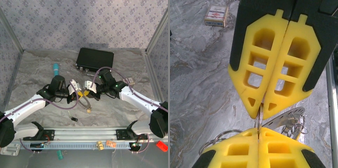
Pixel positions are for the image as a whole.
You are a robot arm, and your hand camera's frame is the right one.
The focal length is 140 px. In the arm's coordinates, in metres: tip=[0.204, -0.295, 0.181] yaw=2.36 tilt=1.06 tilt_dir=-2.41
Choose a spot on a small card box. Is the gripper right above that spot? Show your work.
Small card box: pixel (216, 16)
Where the gripper would land: (257, 135)
Gap right in the picture ≈ -0.110 m
Gap up in the picture ≈ 0.382 m
Picture right, in the arm's axes = (cos(yaw), sin(yaw)) = (cos(2.36), sin(2.36)) = (-0.710, 0.704)
Picture up, in the arm's axes = (-sin(yaw), cos(yaw)) = (-0.704, -0.710)
Move = gap right * picture right + gap up * picture up = -0.110 * (-0.710, 0.704) + 0.382 * (-0.704, -0.710) = (-0.191, -0.349) m
New position = tip + move = (0.204, -0.295) + (-0.191, -0.349) = (0.013, -0.644) m
Distance to move = sqrt((-0.191)^2 + (-0.349)^2) = 0.398 m
Lined up (within 0.02 m)? 0.398 >= 0.02, so no
